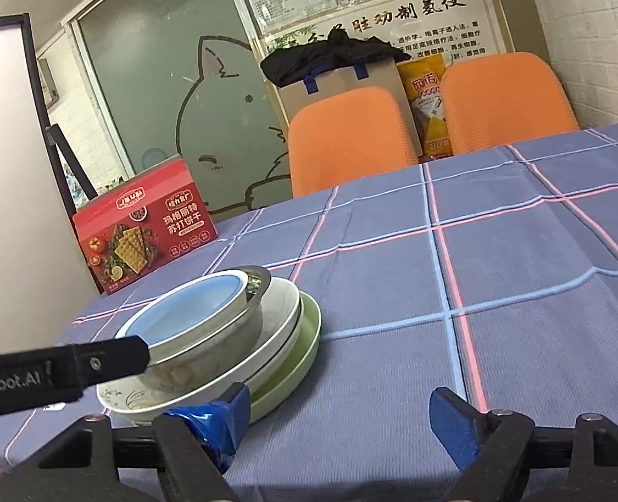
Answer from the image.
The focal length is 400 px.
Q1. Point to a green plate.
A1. (302, 351)

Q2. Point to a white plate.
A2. (257, 360)

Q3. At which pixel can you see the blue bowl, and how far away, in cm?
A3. (181, 313), 34.2 cm

